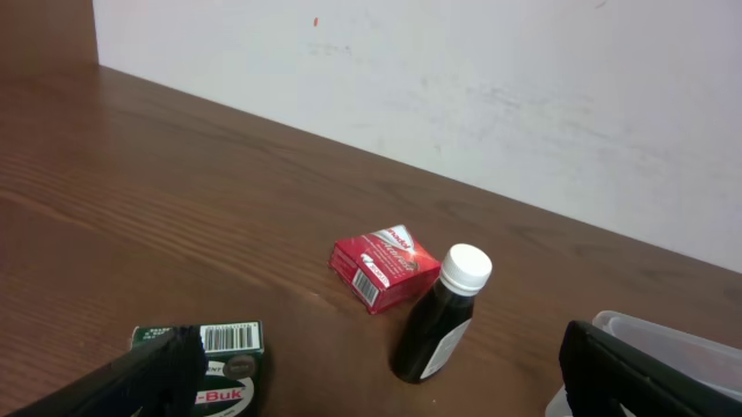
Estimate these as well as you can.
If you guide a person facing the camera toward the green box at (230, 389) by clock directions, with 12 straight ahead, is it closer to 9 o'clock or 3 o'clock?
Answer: 3 o'clock.
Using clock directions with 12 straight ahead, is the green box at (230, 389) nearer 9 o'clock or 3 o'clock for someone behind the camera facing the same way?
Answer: 9 o'clock.
